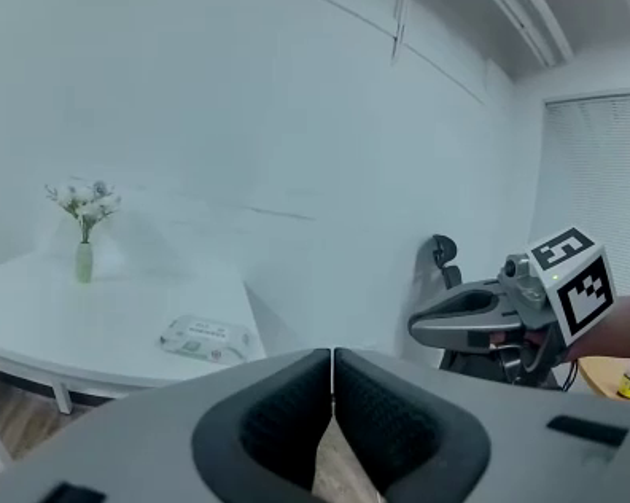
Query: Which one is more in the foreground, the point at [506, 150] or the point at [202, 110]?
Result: The point at [202, 110].
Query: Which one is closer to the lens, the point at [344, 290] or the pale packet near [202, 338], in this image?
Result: The pale packet near [202, 338].
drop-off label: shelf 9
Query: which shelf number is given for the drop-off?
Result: the drop-off is shelf 9.
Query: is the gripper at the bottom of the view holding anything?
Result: no, its black fingers are closed together with nothing between them.
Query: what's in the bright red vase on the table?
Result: the vase is pale green, with whitish flowers in it
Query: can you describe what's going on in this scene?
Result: it's a pale room with a white table on the left that has flowers in a vase and a flat white pack on it. on the right, a hand is by a grey gripper device with black and white square markers on it. there's a window with blinds at the far right.
